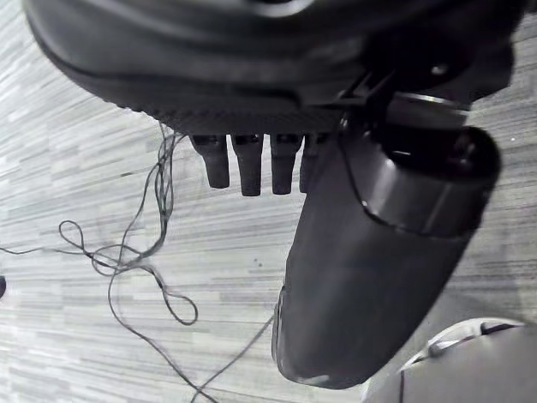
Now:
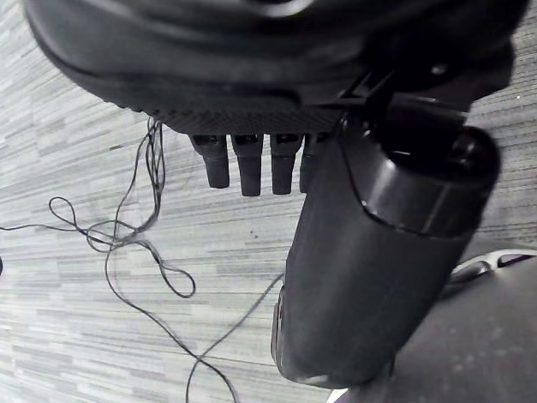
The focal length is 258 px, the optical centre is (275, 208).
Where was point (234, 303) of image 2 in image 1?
[236, 333]
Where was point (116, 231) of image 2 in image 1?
[121, 255]
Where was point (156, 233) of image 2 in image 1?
[161, 258]
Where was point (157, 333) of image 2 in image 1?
[156, 362]
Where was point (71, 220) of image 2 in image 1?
[78, 243]
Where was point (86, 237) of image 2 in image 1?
[91, 260]
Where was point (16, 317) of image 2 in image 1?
[16, 339]
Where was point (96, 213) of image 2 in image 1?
[103, 237]
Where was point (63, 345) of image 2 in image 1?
[61, 371]
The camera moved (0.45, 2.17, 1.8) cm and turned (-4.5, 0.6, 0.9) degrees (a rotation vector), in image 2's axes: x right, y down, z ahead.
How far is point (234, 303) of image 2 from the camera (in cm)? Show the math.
Match in image 1: (236, 333)
Lens distortion: small
Corrected for the turn = (236, 333) rotated by (4.5, -0.6, -0.9) degrees = (236, 310)
Shift in y = 310 − 303 = 7 px, too small to triangulate
Estimated depth ≈ 71.6 cm
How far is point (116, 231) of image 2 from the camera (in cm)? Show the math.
Match in image 1: (121, 255)
Lens distortion: small
Corrected for the turn = (121, 255) rotated by (4.5, -0.6, -0.9) degrees = (120, 237)
Shift in y = 237 − 231 = 6 px, too small to triangulate
Estimated depth ≈ 88.9 cm
